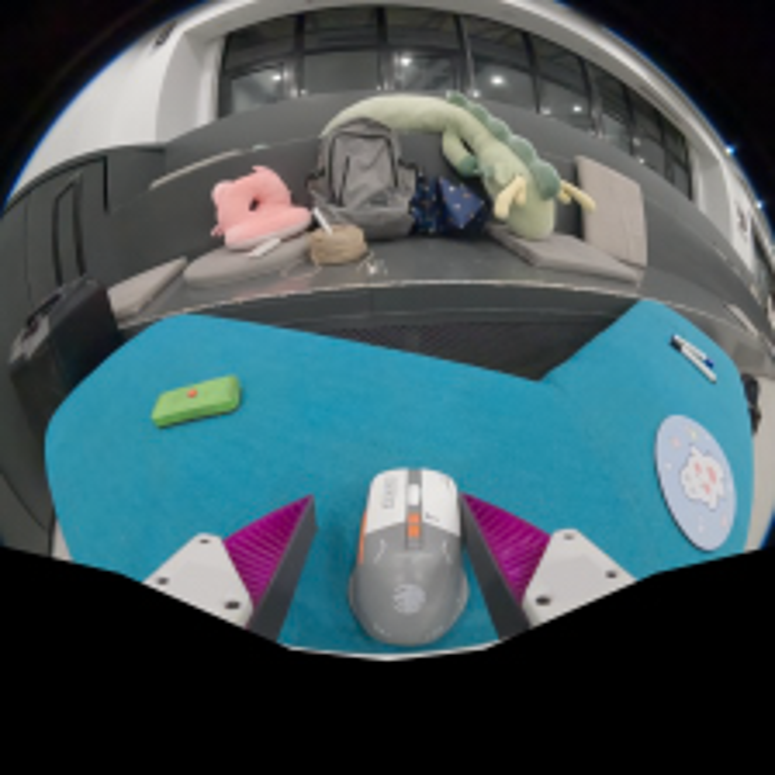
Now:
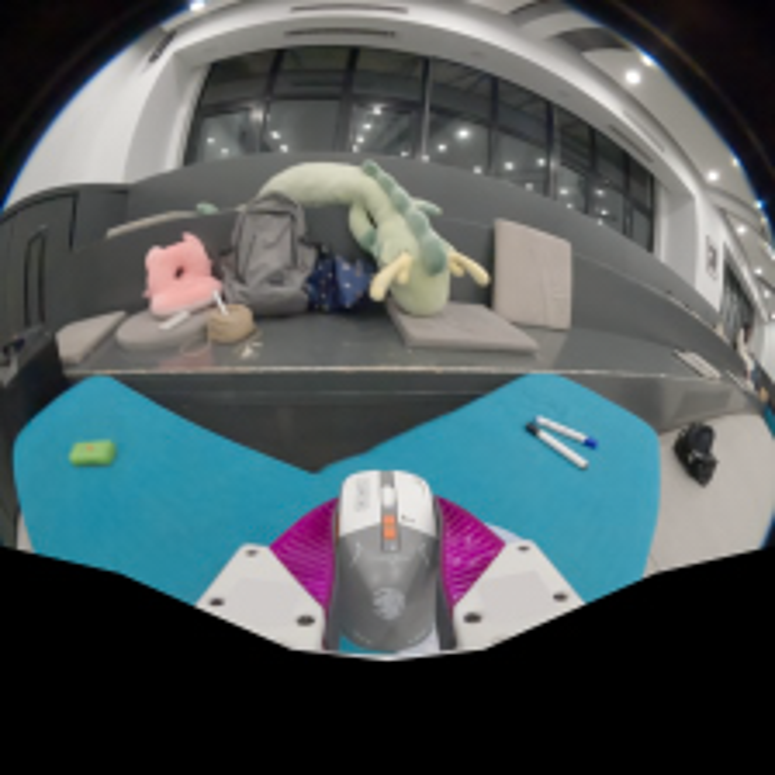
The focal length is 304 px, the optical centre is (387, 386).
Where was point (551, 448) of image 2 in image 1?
[692, 362]
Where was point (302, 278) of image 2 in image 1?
[407, 199]
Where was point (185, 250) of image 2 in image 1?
[259, 181]
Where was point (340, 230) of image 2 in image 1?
[434, 156]
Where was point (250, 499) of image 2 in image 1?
[499, 415]
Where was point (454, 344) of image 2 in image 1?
[576, 267]
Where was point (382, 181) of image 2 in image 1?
[474, 111]
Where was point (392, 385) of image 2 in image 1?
[538, 302]
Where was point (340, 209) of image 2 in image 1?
[432, 136]
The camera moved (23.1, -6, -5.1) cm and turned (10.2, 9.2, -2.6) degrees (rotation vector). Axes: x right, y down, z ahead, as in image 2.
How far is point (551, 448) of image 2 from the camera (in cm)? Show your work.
Same point in image 1: (692, 362)
Lens distortion: too large to triangulate
Estimated depth ≈ 47.9 cm
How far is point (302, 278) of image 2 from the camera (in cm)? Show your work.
Same point in image 1: (407, 199)
Lens distortion: too large to triangulate
Estimated depth ≈ 95.2 cm
